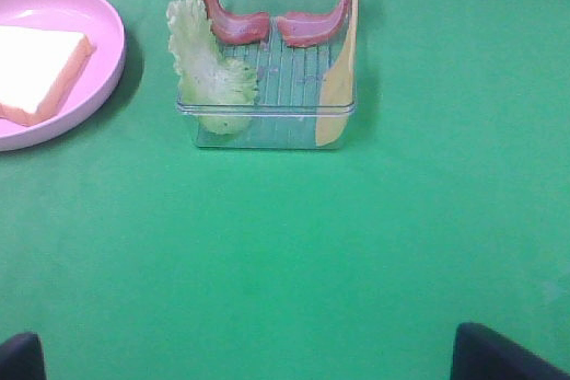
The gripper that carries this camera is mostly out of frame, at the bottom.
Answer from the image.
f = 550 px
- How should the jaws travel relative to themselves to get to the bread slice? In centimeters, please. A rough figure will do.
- left: 20 centimeters, up: 3 centimeters and forward: 38 centimeters
